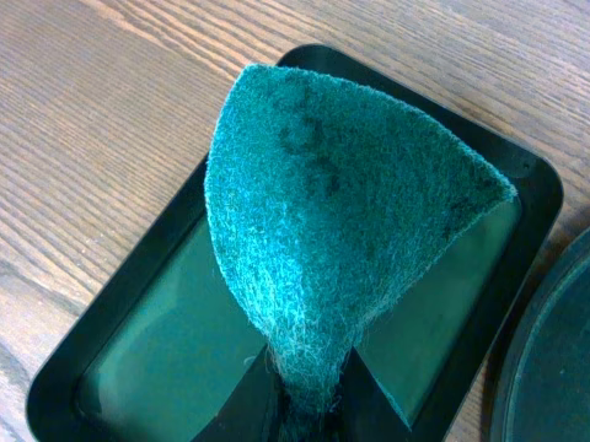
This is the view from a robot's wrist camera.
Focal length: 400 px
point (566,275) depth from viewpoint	0.237m
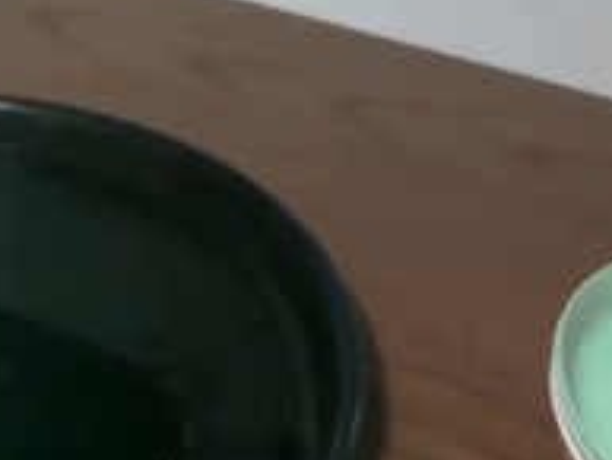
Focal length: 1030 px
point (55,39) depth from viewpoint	0.610m
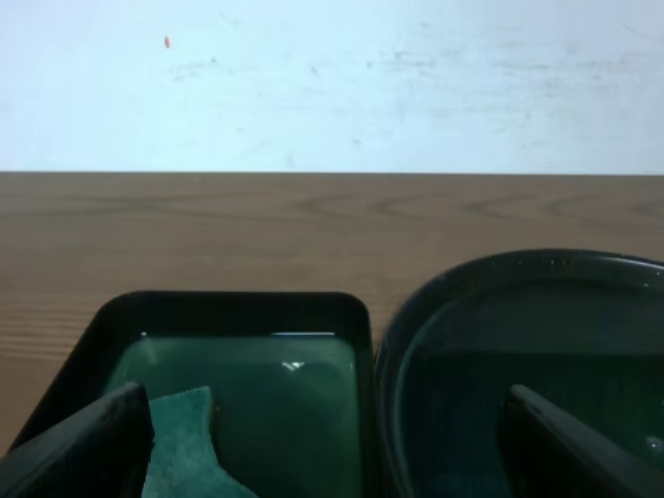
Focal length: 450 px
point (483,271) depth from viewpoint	0.391m
